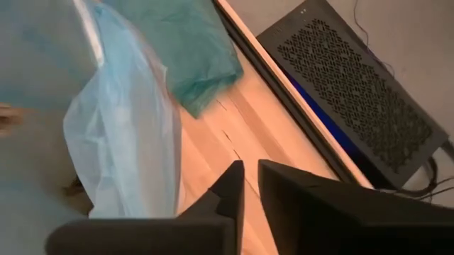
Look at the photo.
How far is the darker teal bag at pixel (191, 49) from where the picture was taken?
=> 43.1 cm.
hmm, the darker teal bag at pixel (191, 49)... left of my hand or right?
=> Left.
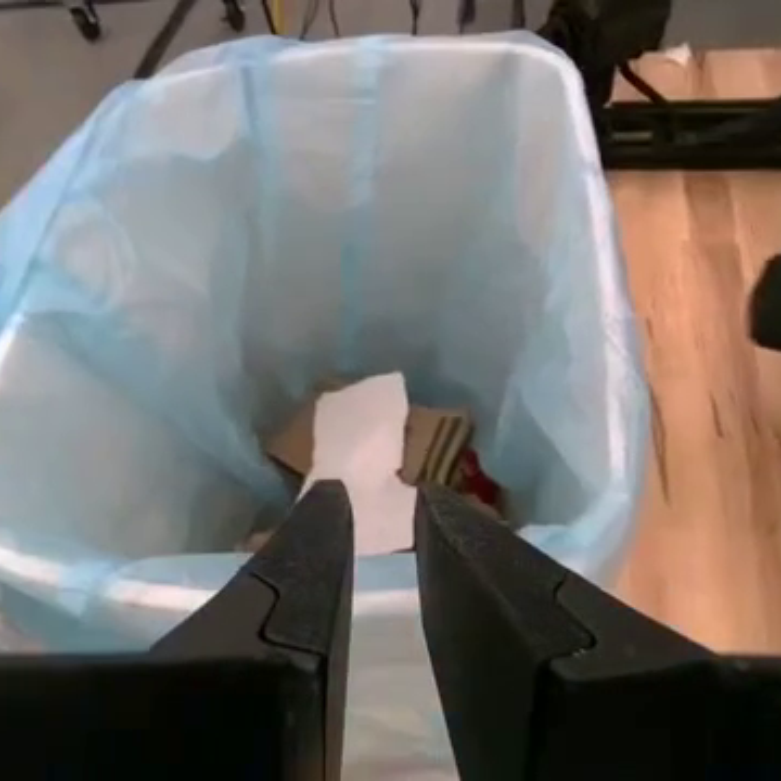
How far is the white scrap from where the picture was taken?
=> 35.7 cm.
hmm, the pale blue bag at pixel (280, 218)... left of my hand or right?
=> Left.
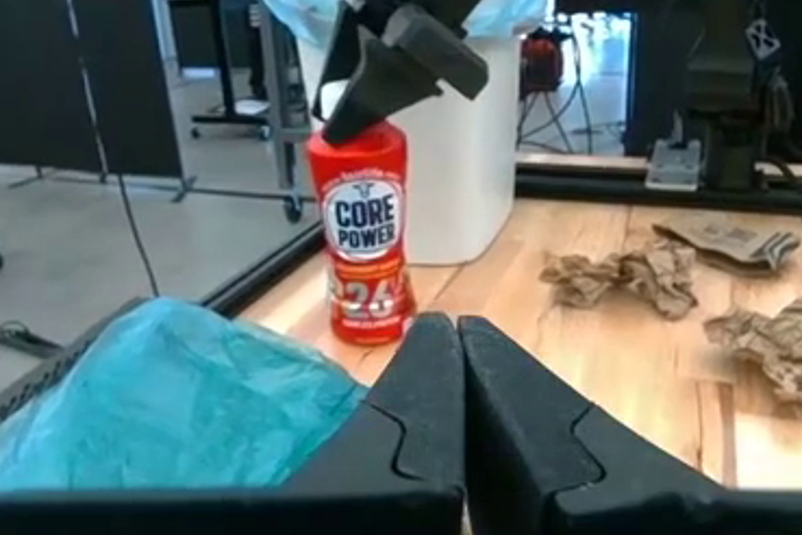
How far is the red bottle from where the picture was taken?
=> 46.7 cm.
hmm, the red bottle... left of my hand or right?
=> Left.
